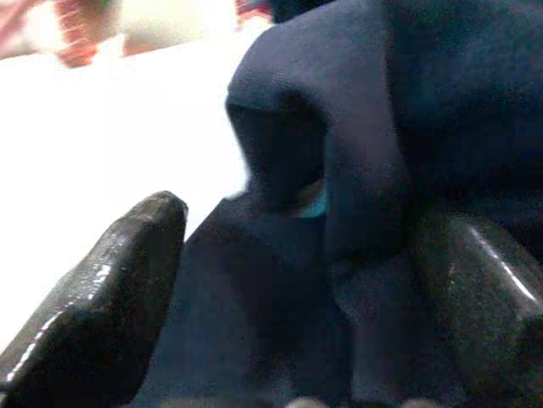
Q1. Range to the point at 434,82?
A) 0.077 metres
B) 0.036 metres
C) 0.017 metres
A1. A) 0.077 metres

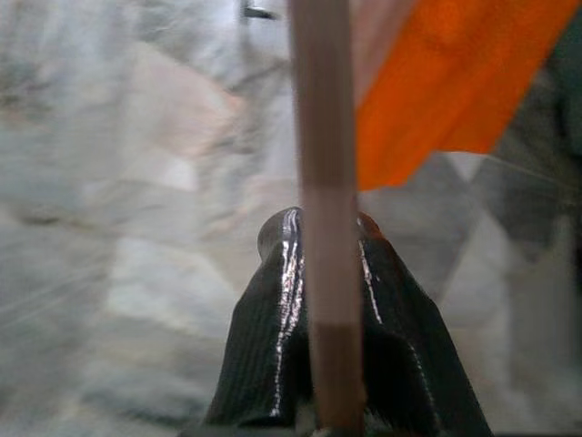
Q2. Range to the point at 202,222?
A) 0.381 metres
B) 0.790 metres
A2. B) 0.790 metres

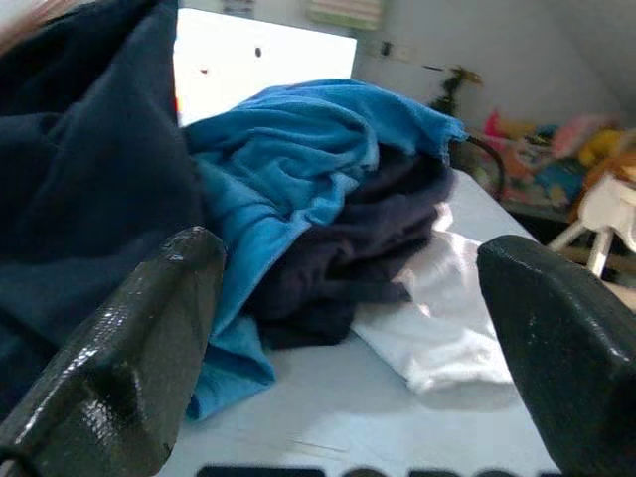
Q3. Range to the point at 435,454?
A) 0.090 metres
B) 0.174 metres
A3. B) 0.174 metres

